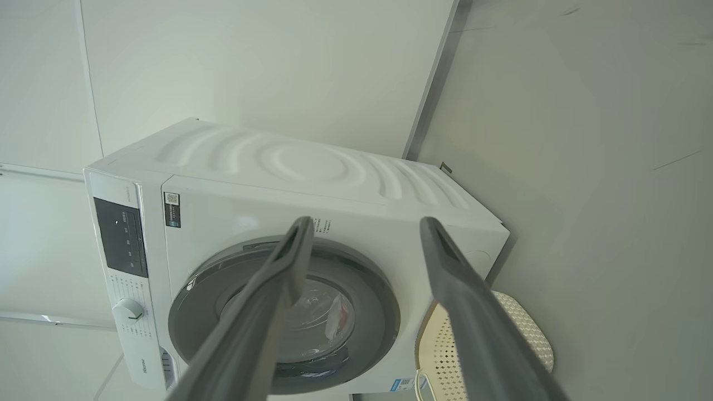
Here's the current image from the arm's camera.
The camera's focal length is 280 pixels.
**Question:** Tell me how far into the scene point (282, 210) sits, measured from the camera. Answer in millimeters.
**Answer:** approximately 475 millimeters

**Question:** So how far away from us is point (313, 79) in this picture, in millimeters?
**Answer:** approximately 902 millimeters

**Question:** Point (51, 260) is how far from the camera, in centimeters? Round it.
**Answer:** approximately 103 centimeters

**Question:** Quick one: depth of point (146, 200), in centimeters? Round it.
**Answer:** approximately 43 centimeters

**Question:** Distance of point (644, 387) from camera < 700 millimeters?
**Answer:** yes

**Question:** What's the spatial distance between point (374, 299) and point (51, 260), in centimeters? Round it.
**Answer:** approximately 133 centimeters

